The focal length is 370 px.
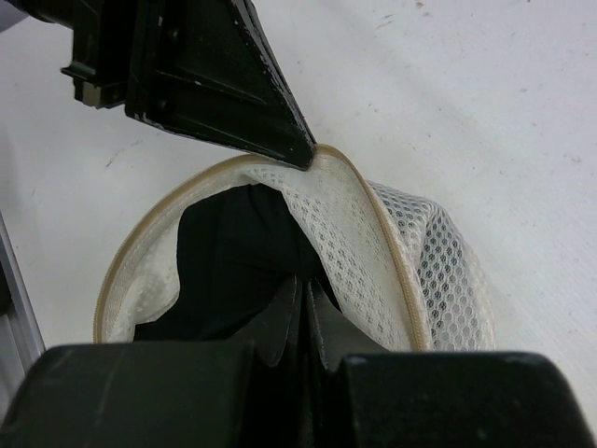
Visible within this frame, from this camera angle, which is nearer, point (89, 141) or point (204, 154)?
point (204, 154)

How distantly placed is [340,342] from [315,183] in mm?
96

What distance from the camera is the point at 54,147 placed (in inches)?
14.52

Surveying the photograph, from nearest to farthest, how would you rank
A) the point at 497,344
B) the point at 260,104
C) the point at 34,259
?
the point at 260,104, the point at 497,344, the point at 34,259

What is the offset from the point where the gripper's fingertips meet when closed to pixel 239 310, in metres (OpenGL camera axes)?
(-0.027, -0.016, -0.004)

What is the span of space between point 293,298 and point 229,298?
4.9cm

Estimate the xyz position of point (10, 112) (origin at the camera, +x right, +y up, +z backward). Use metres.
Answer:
(-0.321, 0.127, -0.394)

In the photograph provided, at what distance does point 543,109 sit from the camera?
11.83 inches

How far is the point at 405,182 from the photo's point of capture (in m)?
0.30

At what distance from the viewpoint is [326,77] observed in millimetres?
343

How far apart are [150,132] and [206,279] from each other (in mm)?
253

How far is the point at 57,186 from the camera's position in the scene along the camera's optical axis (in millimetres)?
352

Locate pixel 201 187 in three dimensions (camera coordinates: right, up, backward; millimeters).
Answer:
(-54, 22, -190)

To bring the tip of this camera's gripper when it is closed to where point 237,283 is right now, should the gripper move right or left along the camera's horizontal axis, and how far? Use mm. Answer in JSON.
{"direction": "left", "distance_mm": 28}

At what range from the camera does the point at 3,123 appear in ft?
1.28

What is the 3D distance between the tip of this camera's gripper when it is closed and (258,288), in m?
0.02

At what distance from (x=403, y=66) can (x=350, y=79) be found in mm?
50

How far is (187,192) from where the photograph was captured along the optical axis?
0.19 metres

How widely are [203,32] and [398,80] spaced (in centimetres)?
22.6

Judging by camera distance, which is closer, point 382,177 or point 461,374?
point 461,374

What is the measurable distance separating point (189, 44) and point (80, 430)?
0.517 ft

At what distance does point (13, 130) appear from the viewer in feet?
1.26

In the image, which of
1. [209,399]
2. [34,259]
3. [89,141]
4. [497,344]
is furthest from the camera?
[89,141]

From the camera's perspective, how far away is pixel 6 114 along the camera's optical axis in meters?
0.39

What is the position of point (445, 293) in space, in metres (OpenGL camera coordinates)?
(0.056, -0.025, -0.146)

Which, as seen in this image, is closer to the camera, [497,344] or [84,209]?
[497,344]

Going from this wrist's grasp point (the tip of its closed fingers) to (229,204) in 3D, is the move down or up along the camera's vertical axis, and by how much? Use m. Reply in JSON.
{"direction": "up", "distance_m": 0.030}
